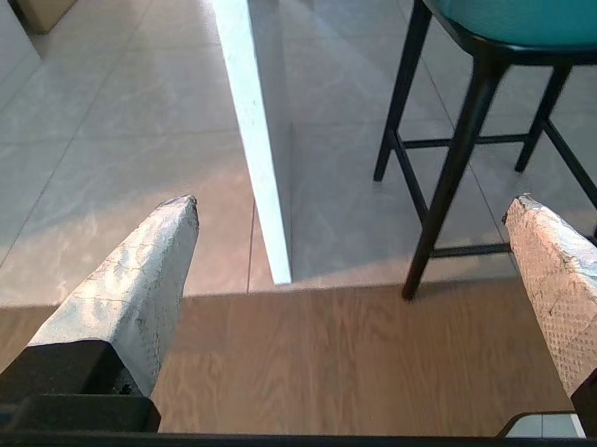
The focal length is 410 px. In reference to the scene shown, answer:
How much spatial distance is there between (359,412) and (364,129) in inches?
33.18

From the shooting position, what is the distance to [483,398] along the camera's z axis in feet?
2.380

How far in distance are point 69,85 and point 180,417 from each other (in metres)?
1.366

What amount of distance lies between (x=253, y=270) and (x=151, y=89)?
93.0 cm

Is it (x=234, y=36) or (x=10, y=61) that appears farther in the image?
(x=10, y=61)

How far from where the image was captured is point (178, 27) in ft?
6.038

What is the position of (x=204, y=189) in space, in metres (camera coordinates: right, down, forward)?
(-0.259, -0.094, 1.136)

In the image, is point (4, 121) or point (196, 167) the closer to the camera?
point (196, 167)

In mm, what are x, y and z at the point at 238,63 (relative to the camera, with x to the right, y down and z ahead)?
(-74, -200, 508)

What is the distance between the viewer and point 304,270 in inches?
36.86

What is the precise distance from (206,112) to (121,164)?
337 millimetres

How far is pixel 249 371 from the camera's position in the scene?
2.599 ft

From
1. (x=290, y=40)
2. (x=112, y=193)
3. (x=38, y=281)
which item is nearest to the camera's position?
(x=38, y=281)

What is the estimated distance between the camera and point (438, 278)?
0.895 meters

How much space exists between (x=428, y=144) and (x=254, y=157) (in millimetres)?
554

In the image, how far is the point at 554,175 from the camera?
108.3cm

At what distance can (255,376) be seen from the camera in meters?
0.786

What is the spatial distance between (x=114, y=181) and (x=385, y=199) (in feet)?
2.517

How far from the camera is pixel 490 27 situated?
1.502ft

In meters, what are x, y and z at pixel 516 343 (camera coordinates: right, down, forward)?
(0.437, 0.242, 0.785)

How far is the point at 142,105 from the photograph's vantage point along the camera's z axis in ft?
4.731

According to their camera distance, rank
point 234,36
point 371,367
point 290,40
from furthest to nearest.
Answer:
point 290,40
point 371,367
point 234,36

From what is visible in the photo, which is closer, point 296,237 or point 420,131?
point 296,237
